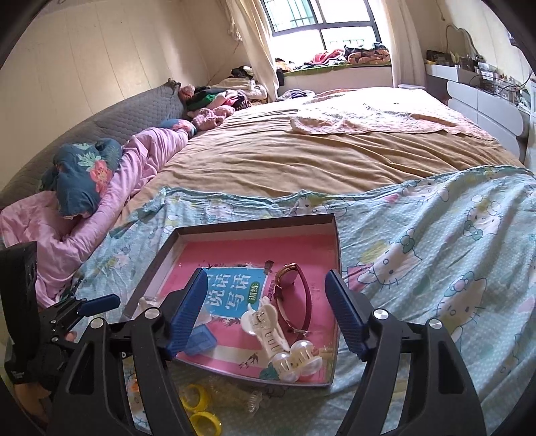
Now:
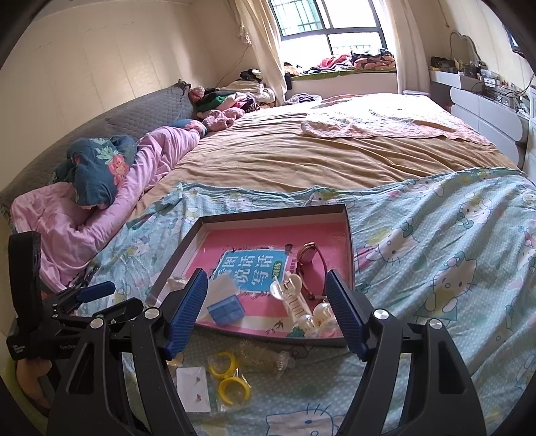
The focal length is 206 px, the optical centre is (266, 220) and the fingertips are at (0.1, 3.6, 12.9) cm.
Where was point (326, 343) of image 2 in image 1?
[304, 385]
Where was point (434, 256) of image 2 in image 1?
[438, 277]
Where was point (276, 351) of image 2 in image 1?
[248, 390]
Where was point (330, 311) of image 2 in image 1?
[309, 351]
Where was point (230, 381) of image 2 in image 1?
[201, 417]
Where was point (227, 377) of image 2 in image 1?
[196, 412]
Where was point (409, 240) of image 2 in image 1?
[410, 257]
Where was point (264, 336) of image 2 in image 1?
[235, 374]
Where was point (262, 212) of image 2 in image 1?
[242, 223]
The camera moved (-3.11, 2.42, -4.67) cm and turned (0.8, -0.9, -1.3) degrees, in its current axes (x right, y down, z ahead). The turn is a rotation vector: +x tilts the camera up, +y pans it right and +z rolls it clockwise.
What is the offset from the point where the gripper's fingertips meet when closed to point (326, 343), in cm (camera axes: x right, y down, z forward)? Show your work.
Match in image 1: (304, 385)
Lens distortion: too large to triangulate
Depth: about 18.4 cm
Right of the camera: about 6.4 cm
Down from the camera: about 13.0 cm
From the fingertips = (right, down, depth) - fingertips = (6.4, 13.0, 18.4) - (0.1, 3.6, 12.9) = (6.3, 9.4, 5.5) cm
Would the fingertips close on that exact spot? no
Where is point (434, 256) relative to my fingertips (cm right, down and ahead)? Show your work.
Match in image 1: (438, 277)
Lens distortion: too large to triangulate
Depth: about 22.1 cm
Right of the camera: about 24.4 cm
Down from the camera: about 5.2 cm
From the fingertips = (right, down, depth) - fingertips = (24.4, 5.2, 22.1) - (0.1, 3.6, 12.9) = (24.3, 1.6, 9.2) cm
Would the fingertips close on that exact spot? no
